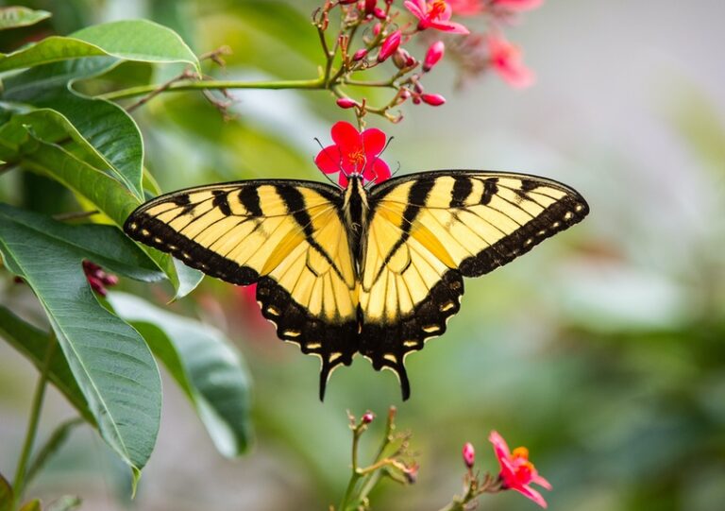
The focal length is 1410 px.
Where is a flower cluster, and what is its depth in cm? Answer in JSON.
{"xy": [506, 476], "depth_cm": 30.4}
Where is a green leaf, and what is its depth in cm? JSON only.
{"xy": [197, 368], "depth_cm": 35.8}
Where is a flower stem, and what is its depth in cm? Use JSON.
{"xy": [218, 86], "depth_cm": 28.0}
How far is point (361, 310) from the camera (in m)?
0.33
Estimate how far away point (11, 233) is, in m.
0.28
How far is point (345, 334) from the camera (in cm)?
33.0
